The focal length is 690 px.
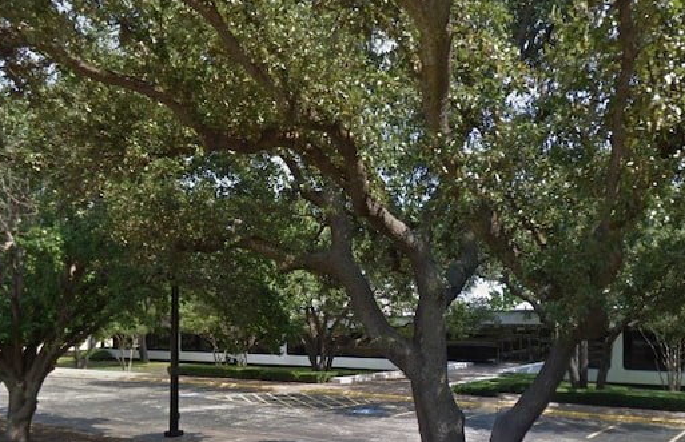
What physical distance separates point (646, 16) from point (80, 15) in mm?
6120

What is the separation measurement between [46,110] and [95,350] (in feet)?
137

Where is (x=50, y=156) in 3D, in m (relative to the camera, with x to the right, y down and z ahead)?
(-3.88, -0.84, 9.24)

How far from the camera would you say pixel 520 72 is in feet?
25.3

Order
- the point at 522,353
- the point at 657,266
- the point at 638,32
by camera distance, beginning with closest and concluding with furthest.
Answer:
the point at 638,32 → the point at 657,266 → the point at 522,353

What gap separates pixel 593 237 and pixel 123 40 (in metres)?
5.53

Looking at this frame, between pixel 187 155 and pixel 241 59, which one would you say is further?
pixel 187 155

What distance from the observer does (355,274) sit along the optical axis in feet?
24.8

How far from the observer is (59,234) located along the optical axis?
10608mm

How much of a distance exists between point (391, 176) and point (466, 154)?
223cm

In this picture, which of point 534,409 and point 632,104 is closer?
point 632,104

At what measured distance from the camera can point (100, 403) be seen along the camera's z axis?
74.8 ft

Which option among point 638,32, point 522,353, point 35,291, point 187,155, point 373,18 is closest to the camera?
point 638,32

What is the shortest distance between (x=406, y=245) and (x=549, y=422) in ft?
47.1

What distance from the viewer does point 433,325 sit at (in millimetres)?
6979

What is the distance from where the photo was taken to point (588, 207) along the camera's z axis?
6534 millimetres

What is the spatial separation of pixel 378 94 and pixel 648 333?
27.3 m

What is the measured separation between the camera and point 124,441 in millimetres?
14278

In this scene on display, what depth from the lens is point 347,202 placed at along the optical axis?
28.3 feet

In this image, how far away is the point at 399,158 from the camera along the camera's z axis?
7.86m

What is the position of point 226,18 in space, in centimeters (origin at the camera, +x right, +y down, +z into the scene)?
(-115, -200, 700)

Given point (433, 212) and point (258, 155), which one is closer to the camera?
point (433, 212)

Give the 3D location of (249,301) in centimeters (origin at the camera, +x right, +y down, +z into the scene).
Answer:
(-137, 118, 1005)
